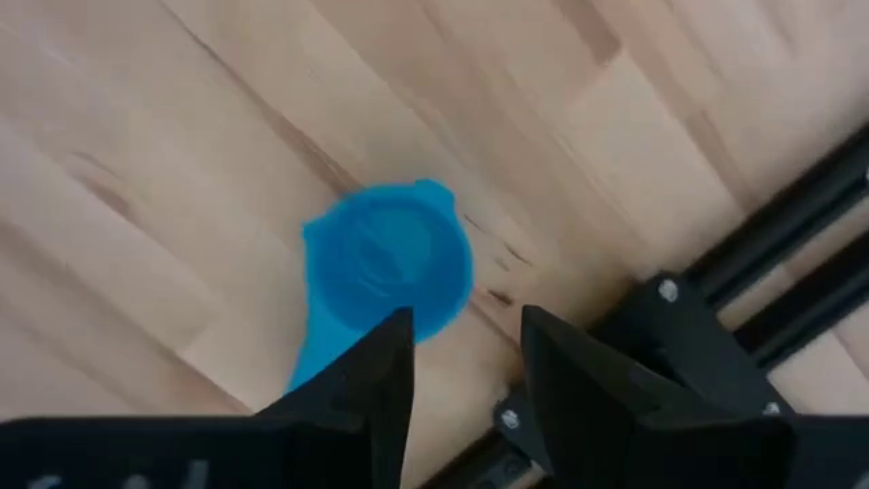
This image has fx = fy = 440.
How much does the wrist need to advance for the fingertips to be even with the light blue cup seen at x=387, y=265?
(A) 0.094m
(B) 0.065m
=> (A)
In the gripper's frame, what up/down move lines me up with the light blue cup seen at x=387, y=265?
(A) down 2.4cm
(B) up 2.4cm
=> (A)
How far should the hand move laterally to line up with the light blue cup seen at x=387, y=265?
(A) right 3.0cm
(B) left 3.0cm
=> (B)
